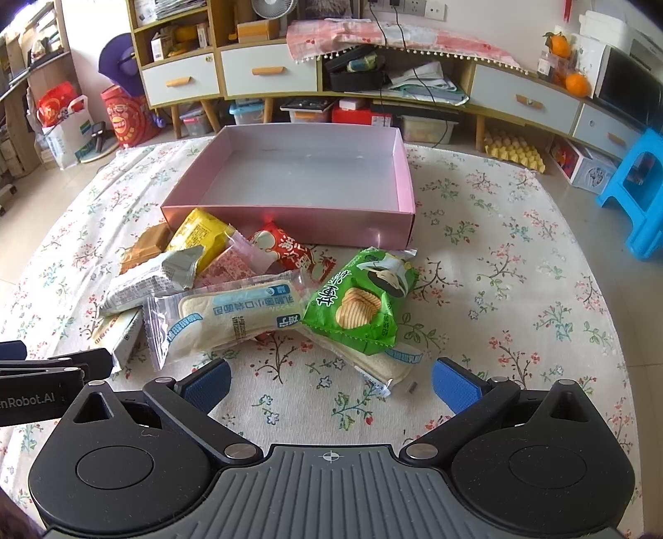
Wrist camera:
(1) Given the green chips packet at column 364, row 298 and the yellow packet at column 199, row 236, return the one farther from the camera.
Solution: The yellow packet.
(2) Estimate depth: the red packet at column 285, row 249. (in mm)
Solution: 258 mm.
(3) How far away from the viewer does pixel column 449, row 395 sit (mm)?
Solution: 106 mm.
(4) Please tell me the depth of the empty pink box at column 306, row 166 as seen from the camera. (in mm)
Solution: 388 mm.
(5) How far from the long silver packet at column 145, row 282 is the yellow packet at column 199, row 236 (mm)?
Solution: 62 mm.
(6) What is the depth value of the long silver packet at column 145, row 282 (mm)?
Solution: 199 mm.
